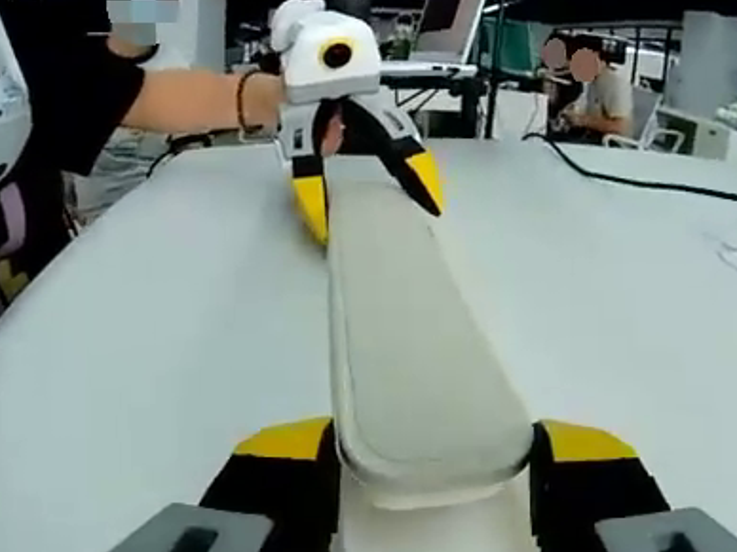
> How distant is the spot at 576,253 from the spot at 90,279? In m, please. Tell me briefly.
About 0.364 m.
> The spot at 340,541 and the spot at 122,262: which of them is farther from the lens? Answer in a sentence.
I think the spot at 122,262.
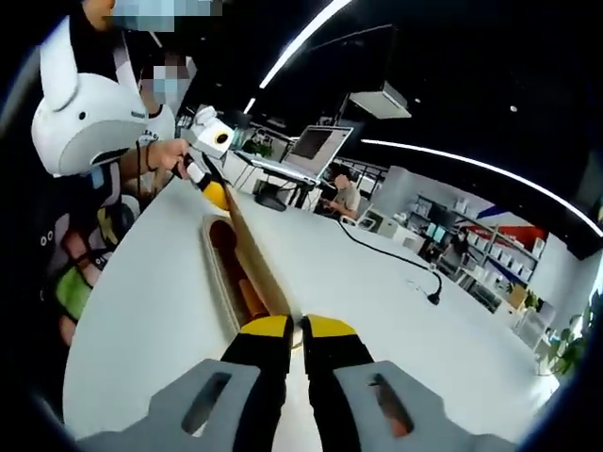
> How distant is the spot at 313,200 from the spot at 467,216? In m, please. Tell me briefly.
About 4.290 m.
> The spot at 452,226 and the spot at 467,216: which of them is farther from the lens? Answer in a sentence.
I think the spot at 467,216.
